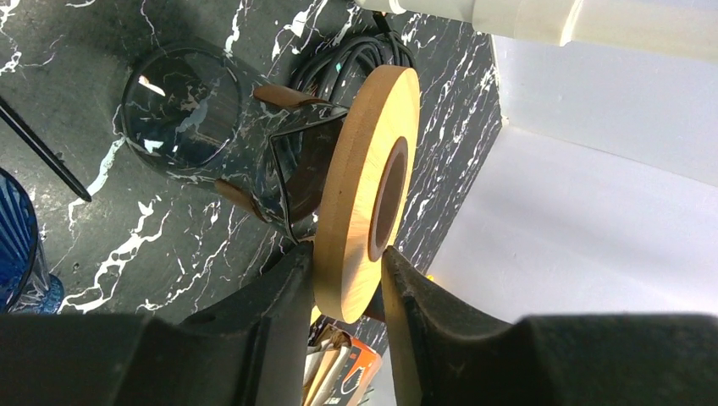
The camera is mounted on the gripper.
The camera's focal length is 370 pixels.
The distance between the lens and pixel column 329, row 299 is 13 centimeters.
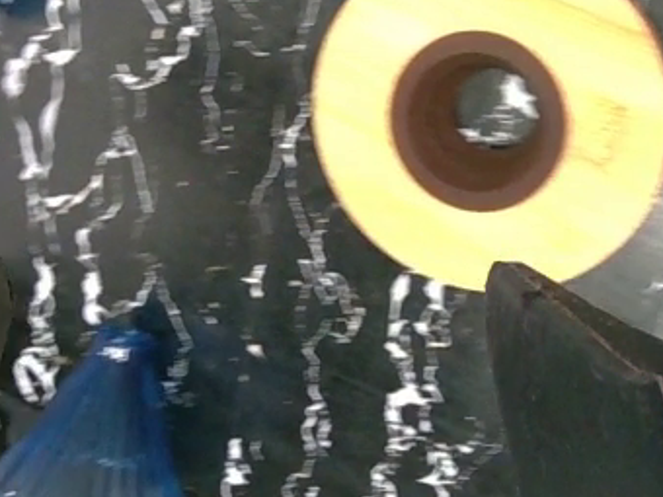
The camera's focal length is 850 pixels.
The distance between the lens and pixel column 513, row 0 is 26 centimeters.
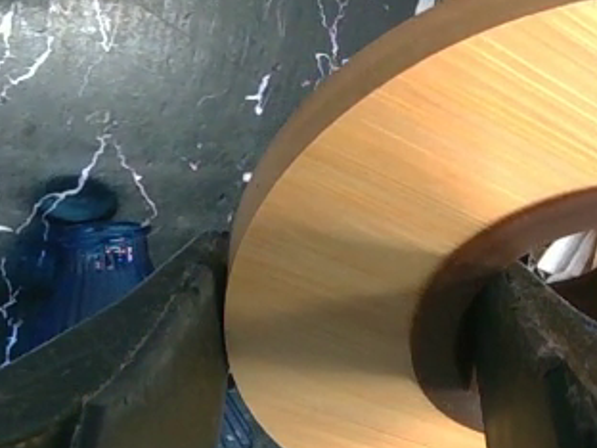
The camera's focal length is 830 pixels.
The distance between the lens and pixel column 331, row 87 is 11 centimeters.
